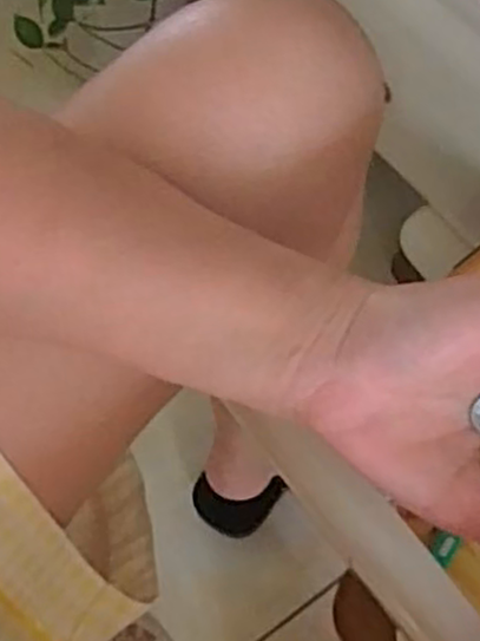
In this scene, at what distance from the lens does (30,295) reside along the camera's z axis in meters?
0.300

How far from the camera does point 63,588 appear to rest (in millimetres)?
433

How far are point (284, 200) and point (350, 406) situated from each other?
0.103m

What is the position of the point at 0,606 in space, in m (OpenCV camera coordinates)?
(-0.111, 0.133, 0.408)

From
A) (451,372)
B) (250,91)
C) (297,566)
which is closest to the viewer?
(451,372)

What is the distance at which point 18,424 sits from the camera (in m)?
0.389

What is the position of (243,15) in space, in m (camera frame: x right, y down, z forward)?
(0.002, -0.124, 0.334)

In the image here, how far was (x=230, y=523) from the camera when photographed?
730mm

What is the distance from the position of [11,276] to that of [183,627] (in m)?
0.534

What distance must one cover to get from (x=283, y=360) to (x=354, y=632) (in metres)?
0.222

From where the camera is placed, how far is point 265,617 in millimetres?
727

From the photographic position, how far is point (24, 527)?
39.9cm

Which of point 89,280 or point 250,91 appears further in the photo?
point 250,91

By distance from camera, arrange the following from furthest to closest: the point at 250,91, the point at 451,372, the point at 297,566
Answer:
the point at 297,566 → the point at 250,91 → the point at 451,372

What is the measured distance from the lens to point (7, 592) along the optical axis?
1.338ft

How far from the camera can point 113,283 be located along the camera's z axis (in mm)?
292

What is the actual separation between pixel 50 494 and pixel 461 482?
0.720ft

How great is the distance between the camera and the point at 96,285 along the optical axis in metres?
0.292

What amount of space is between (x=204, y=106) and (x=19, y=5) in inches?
29.69

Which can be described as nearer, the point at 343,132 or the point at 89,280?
the point at 89,280

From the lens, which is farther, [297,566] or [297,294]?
[297,566]

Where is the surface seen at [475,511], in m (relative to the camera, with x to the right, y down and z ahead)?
(0.086, 0.069, 0.299)

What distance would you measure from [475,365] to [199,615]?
1.746 ft
